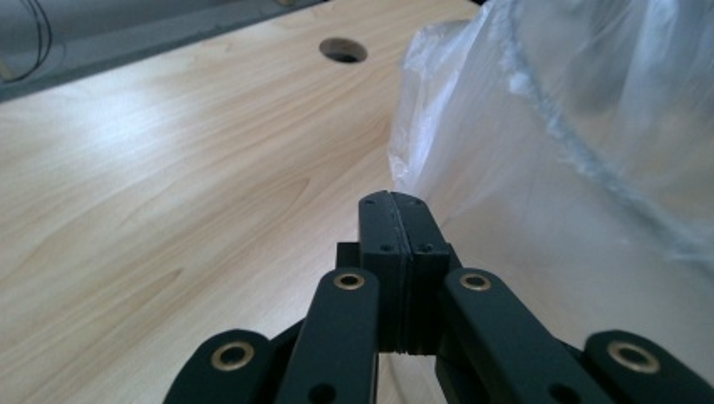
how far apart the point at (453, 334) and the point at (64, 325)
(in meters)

About 0.186 meters.

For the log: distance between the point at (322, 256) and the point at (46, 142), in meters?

About 0.195 meters.

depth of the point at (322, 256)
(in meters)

About 0.216 meters.

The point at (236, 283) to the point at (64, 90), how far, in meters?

About 0.208 meters.

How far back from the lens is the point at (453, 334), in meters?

About 0.074 meters.

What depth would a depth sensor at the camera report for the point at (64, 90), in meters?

About 0.267 meters.

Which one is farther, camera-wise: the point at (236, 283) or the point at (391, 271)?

The point at (236, 283).

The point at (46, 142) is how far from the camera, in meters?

About 0.235 meters.

